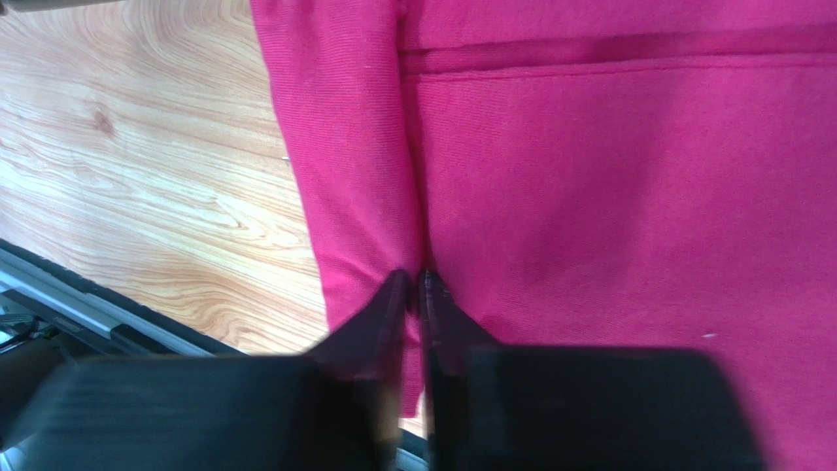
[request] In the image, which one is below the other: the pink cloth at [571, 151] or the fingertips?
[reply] the fingertips
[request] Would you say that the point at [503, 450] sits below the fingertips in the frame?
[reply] yes
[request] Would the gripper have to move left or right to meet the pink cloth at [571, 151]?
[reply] right
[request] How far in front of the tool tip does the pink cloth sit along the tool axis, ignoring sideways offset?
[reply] 1.1 cm
